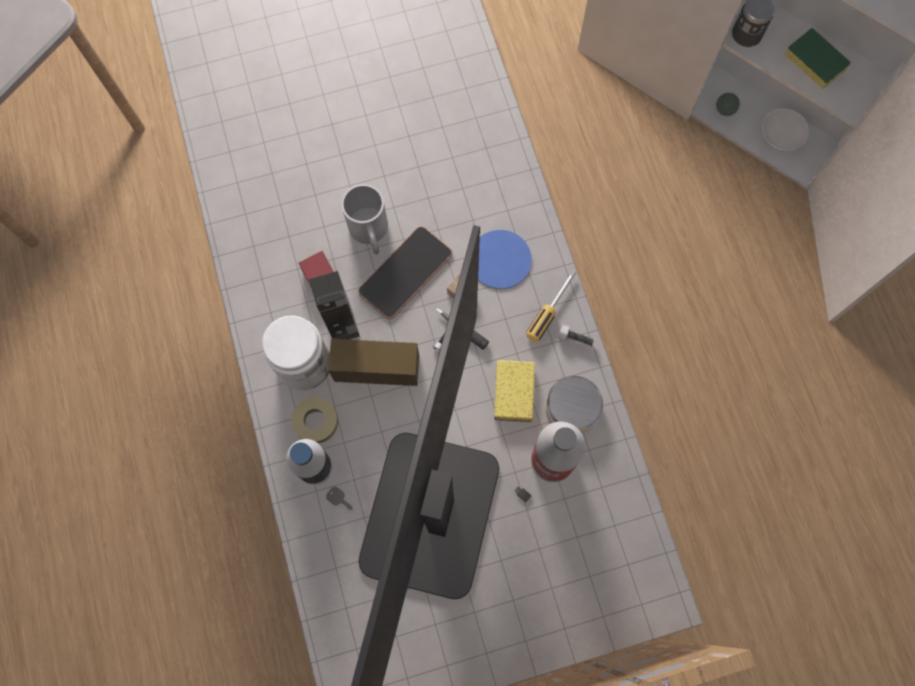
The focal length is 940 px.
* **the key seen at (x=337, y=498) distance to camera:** 1.40 m
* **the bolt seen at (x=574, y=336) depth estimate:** 1.45 m
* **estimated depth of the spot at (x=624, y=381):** 2.16 m
